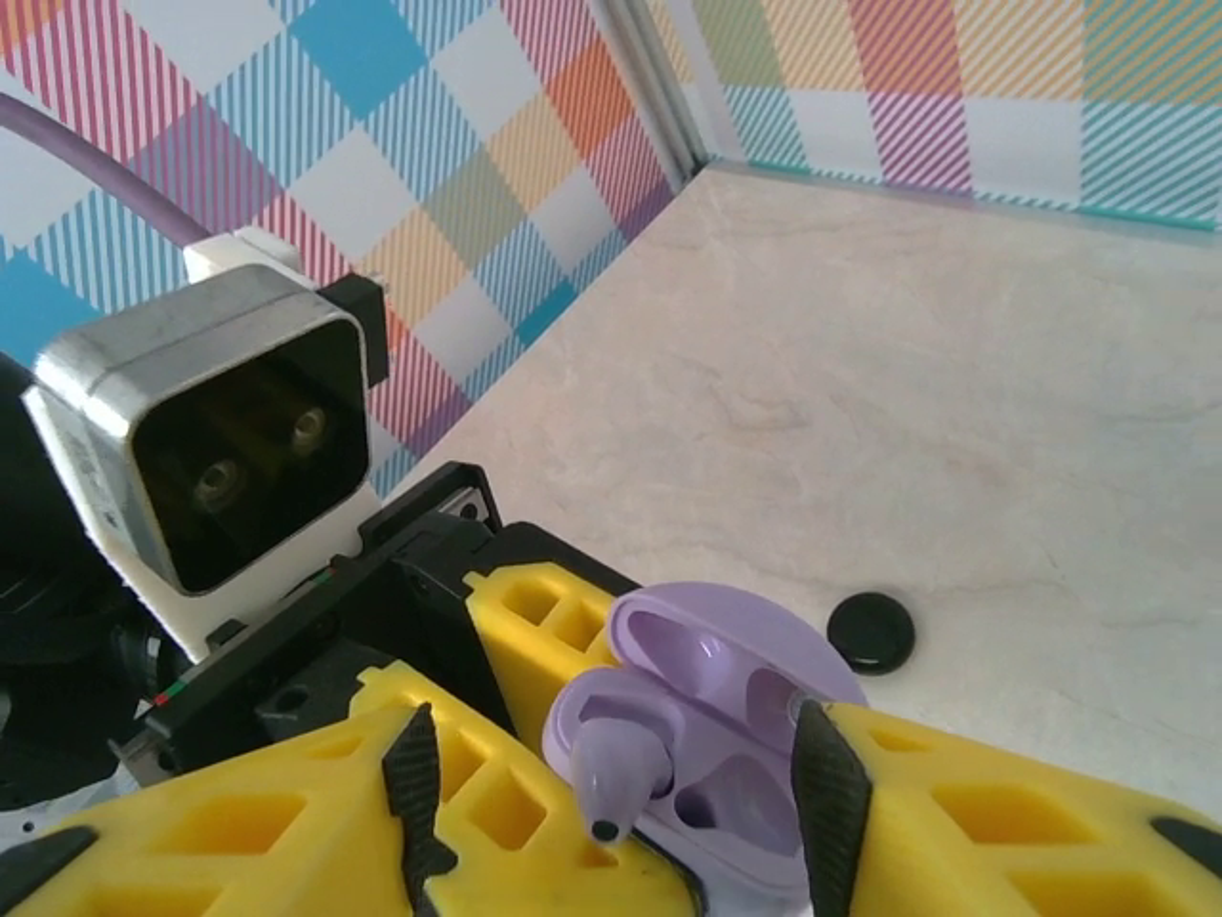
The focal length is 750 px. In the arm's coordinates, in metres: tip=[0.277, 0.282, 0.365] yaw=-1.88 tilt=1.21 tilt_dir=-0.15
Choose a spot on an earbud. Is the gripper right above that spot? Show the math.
Earbud: at (621, 765)
Going straight down, the gripper lands at: (682, 801)
Error right in the picture ~ -0.007 m
Error up in the picture ~ 0.004 m
Picture right, in the arm's axes = (cos(yaw), sin(yaw)) = (cos(-1.88), sin(-1.88)) = (-0.304, -0.953)
Picture up, in the arm's axes = (-sin(yaw), cos(yaw)) = (0.953, -0.304)
Move = error right * picture right + error up * picture up = -0.007 * (-0.304, -0.953) + 0.004 * (0.953, -0.304) = (0.006, 0.005) m
New position = tip + move = (0.277, 0.282) + (0.006, 0.005) = (0.283, 0.287) m
Distance to move = sqrt(0.006**2 + 0.005**2) = 0.008 m
Lined up (within 0.02 m)? 0.008 < 0.02, so yes
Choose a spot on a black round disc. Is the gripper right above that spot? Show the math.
Black round disc: at (871, 631)
Going straight down, the gripper lands at: (682, 801)
Error right in the picture ~ 0.019 m
Error up in the picture ~ 0.174 m
Picture right, in the arm's axes = (cos(yaw), sin(yaw)) = (cos(-1.88), sin(-1.88)) = (-0.304, -0.953)
Picture up, in the arm's axes = (-sin(yaw), cos(yaw)) = (0.953, -0.304)
Move = error right * picture right + error up * picture up = 0.019 * (-0.304, -0.953) + 0.174 * (0.953, -0.304) = (0.160, -0.071) m
New position = tip + move = (0.277, 0.282) + (0.160, -0.071) = (0.437, 0.211) m
Distance to move = sqrt(0.160**2 + (-0.071)**2) = 0.175 m
Lined up (within 0.02 m)? 0.175 >= 0.02, so no
